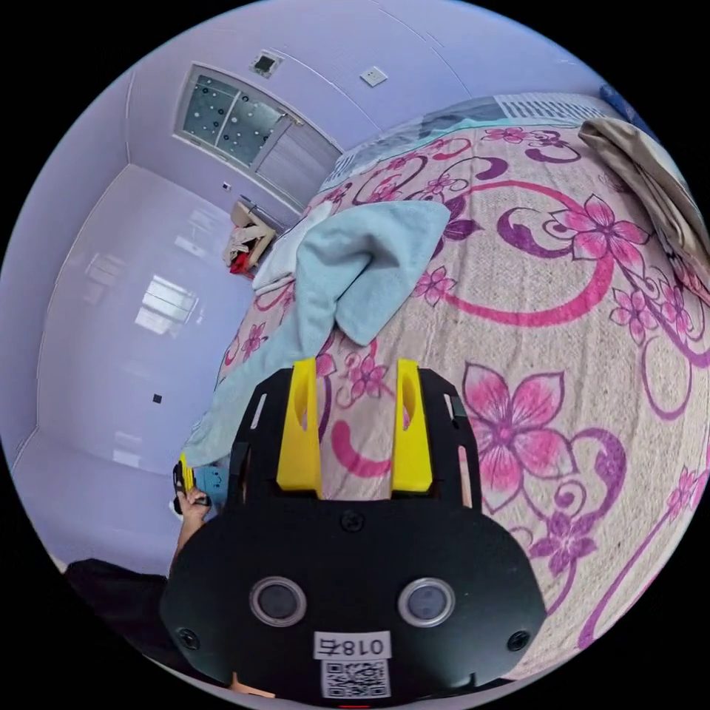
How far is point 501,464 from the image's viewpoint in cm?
13.0

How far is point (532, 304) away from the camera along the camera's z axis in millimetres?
150

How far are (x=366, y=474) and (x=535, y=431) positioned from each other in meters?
0.167

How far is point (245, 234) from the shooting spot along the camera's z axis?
179.5cm

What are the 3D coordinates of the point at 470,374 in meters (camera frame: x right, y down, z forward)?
(0.101, 0.010, 0.172)

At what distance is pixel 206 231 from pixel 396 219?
273.8cm

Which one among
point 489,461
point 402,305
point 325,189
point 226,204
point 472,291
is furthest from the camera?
point 226,204

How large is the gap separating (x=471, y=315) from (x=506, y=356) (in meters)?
0.056

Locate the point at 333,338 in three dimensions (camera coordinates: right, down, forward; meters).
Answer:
(-0.039, -0.039, 0.322)

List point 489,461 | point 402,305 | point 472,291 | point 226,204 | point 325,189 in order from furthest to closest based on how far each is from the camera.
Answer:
point 226,204, point 325,189, point 402,305, point 472,291, point 489,461

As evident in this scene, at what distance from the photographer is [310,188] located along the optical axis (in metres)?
1.383

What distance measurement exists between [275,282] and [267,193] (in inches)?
66.56

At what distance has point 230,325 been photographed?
2250mm

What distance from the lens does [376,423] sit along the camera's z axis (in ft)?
0.718

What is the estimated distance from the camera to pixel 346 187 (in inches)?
25.66

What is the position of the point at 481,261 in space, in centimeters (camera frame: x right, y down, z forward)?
(14.1, -11.6, 19.6)

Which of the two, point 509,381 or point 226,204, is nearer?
point 509,381

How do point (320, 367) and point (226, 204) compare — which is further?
point (226, 204)

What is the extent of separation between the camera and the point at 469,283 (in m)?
0.200

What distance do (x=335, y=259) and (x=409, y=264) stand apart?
106 millimetres

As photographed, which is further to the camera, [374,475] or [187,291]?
[187,291]

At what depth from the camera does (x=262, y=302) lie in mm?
660

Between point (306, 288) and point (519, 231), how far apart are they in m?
0.294
